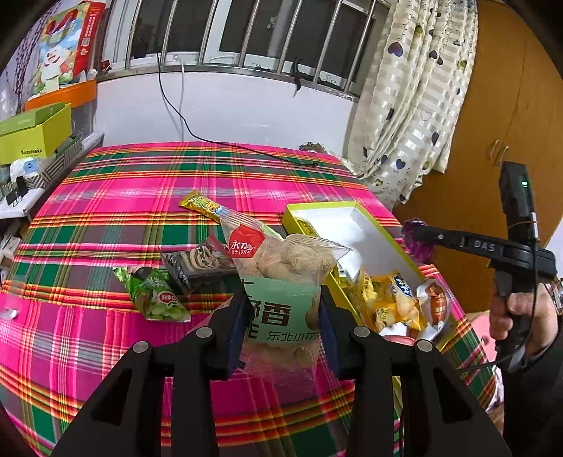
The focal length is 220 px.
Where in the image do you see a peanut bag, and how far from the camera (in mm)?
(282, 277), 106 mm

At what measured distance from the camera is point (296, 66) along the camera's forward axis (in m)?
0.64

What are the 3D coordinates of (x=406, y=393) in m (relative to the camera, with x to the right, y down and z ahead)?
(0.046, 0.057, 0.052)

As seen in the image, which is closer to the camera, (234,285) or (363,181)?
(234,285)

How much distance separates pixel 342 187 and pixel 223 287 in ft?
1.25

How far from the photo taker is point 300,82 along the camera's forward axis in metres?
0.64

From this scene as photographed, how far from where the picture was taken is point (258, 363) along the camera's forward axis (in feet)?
0.37

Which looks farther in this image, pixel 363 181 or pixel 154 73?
pixel 363 181

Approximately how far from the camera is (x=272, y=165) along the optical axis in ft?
1.63

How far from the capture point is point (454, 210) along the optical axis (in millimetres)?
759

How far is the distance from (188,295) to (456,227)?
1066 mm

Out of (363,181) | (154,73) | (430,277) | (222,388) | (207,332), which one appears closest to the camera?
(207,332)

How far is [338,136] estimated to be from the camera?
0.82 metres

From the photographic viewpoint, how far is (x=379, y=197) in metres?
0.98

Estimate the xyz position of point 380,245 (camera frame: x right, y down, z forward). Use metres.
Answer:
(0.172, 0.016, 0.340)

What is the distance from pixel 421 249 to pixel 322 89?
0.74 metres

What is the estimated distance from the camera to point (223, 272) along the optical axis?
0.24 m

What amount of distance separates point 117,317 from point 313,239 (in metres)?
0.21
